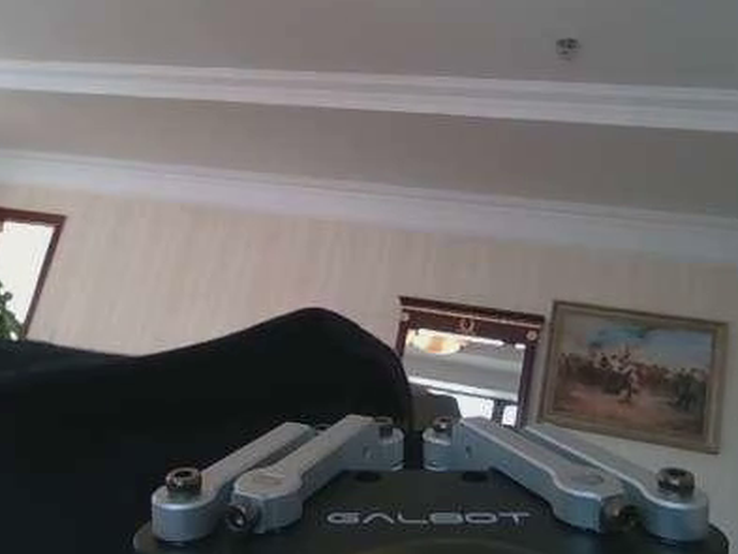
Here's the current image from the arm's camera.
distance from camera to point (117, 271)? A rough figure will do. 4.5 m, roughly.
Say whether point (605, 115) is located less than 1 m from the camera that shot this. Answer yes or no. No
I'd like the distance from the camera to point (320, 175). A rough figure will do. Approximately 4.1 m.
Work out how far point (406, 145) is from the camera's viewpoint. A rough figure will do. Its depth is about 3.5 m.
